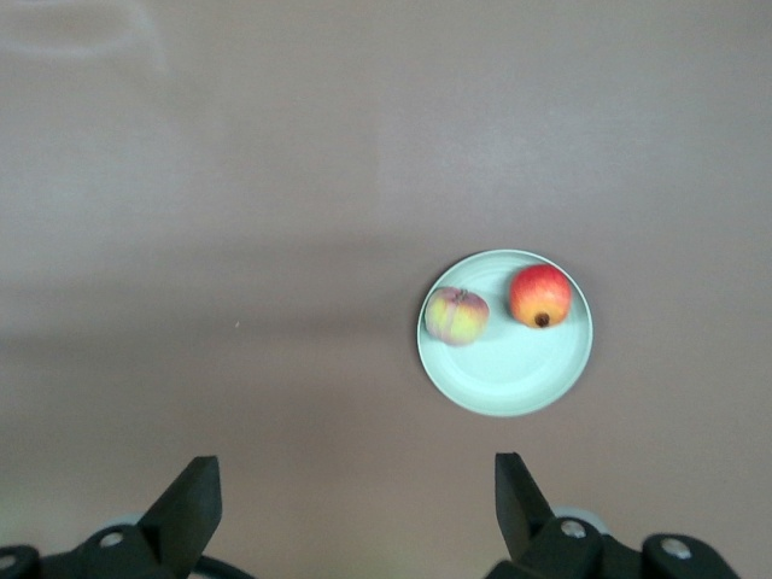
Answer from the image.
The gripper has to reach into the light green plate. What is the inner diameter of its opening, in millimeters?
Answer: 212mm
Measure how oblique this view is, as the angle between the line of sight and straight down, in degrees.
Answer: 12°
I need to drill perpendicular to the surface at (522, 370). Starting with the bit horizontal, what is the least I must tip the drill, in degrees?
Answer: 88°
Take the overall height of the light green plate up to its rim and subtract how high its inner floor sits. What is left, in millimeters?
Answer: 14mm
